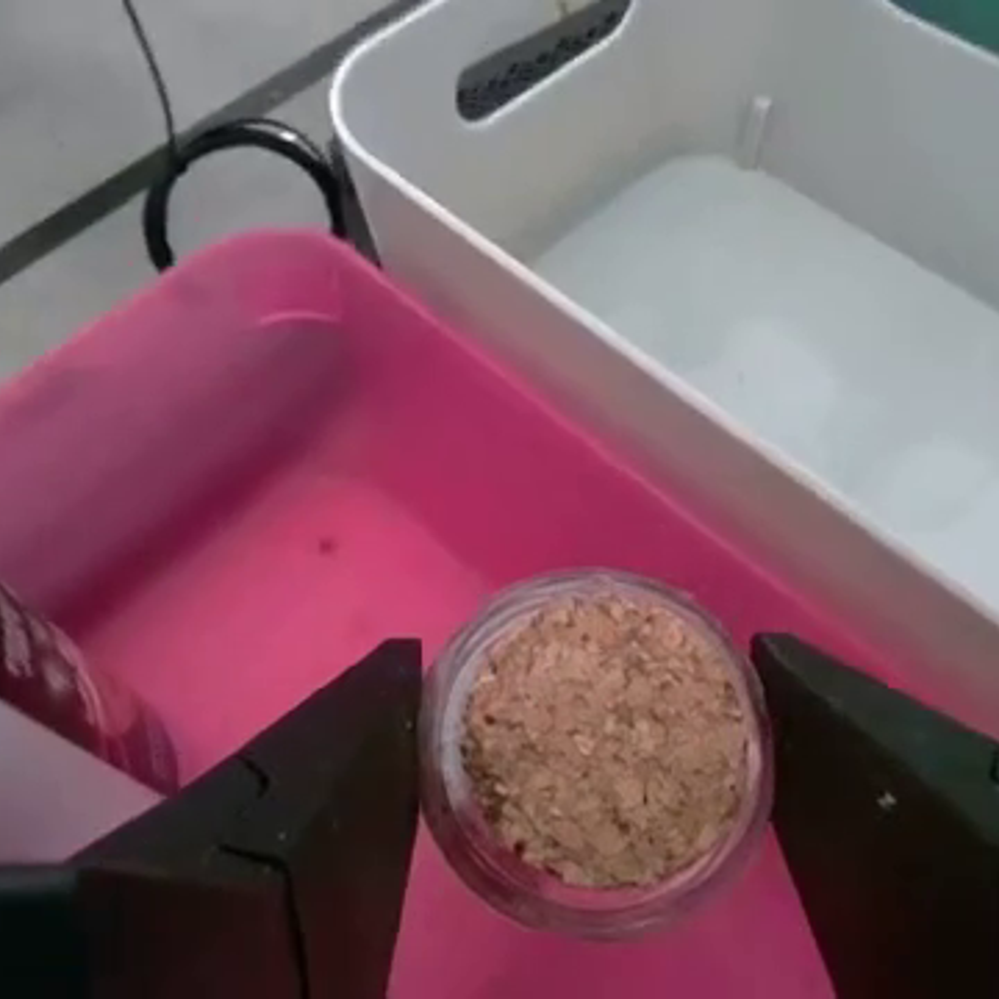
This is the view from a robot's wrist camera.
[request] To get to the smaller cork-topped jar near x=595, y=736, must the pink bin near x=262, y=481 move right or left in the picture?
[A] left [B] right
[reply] [B]
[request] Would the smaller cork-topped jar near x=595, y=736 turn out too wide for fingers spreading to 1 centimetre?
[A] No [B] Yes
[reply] [B]
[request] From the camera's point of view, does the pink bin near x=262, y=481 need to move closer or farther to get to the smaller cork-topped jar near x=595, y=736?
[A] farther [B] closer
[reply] [B]
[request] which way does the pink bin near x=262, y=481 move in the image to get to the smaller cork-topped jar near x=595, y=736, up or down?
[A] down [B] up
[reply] [A]
